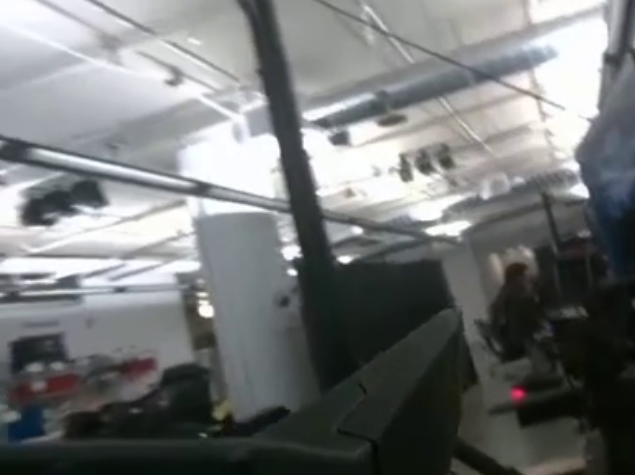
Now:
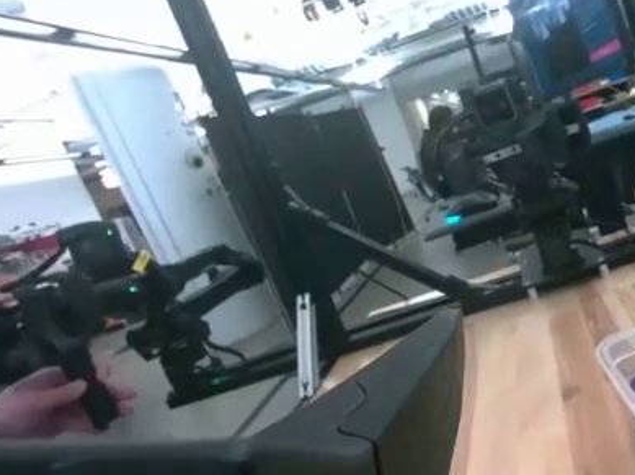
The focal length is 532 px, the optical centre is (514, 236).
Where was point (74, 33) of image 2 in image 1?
[209, 187]
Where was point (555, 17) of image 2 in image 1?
[630, 201]
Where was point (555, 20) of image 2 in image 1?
[630, 204]
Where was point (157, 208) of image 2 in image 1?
[241, 341]
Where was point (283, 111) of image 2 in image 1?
[368, 259]
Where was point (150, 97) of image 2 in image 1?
[257, 240]
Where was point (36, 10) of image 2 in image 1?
[186, 167]
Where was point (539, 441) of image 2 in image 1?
out of view
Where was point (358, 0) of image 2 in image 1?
[448, 165]
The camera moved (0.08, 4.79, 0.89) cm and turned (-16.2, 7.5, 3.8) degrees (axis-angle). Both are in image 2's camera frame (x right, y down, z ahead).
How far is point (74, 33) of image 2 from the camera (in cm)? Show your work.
In image 1: (209, 187)
Lens distortion: too large to triangulate
Depth by eye ≈ 313.6 cm
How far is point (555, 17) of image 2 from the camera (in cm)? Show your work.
In image 1: (630, 201)
Lens distortion: small
Corrected for the turn = (630, 201) rotated by (16.2, -7.5, -3.8) degrees = (555, 39)
Parallax in y = 39 − 17 = 22 px
Pixels from centre = 39 − 236 = -197 px
Depth = (focal length × move down − pixels from centre × move ahead) ÷ parallax = (532 × 4.79 − (-197) × 0.89) ÷ 22 = (2548.28 − (-175.33)) ÷ 22 = 2723.61 ÷ 22 = 123.8 cm
